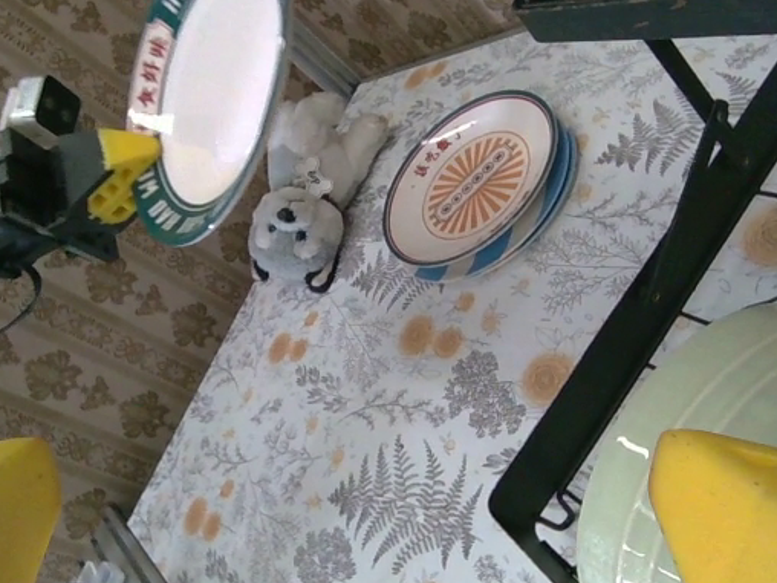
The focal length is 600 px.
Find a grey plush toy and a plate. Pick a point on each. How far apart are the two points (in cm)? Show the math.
Grey plush toy: at (320, 162), depth ~ 72.2 cm
Plate: at (208, 75), depth ~ 38.3 cm
Offset across the image ~ 5.9 cm
Depth offset = 72.2 - 38.3 = 33.9 cm
Total distance = sqrt(offset across the image**2 + depth offset**2) = sqrt(5.9**2 + 33.9**2) = 34.4 cm
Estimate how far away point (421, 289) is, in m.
0.580
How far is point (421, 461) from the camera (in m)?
0.470
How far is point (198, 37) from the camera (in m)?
0.391
